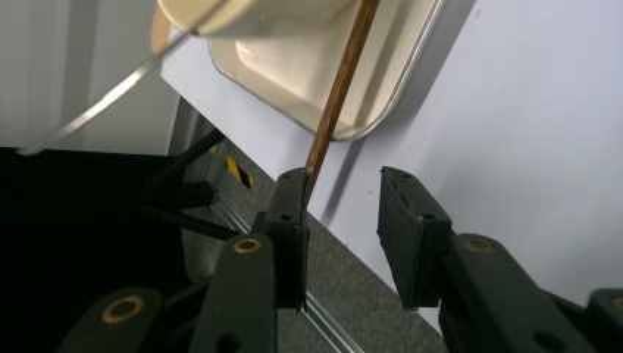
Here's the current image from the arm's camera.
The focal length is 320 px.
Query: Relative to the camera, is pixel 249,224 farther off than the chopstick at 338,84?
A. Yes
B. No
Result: A
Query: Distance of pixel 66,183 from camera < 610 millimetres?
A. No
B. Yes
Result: A
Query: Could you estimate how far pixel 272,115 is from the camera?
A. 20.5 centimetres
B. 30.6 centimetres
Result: A
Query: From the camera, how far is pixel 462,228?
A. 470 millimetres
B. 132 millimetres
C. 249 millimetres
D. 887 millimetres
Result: B
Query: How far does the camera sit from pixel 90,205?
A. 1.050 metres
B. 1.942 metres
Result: A
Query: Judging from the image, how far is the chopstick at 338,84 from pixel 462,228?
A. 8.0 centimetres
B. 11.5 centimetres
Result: A
